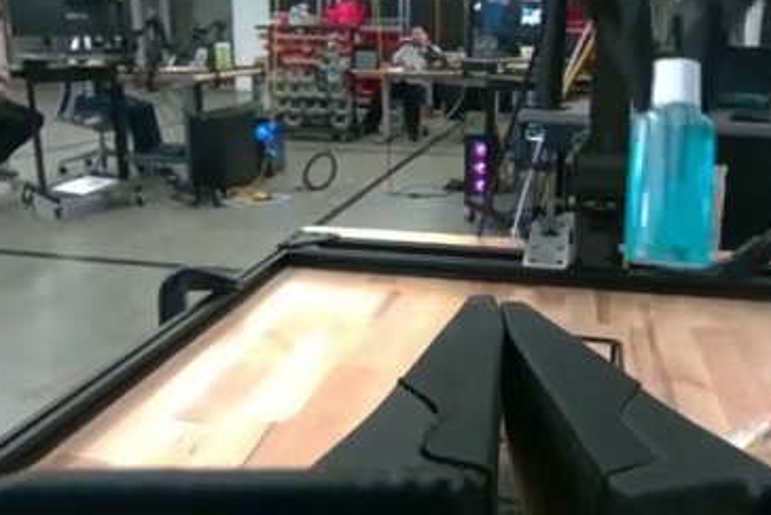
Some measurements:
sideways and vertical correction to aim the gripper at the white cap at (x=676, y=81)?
right 0.094 m, then up 0.005 m
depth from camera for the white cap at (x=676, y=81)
0.297 m
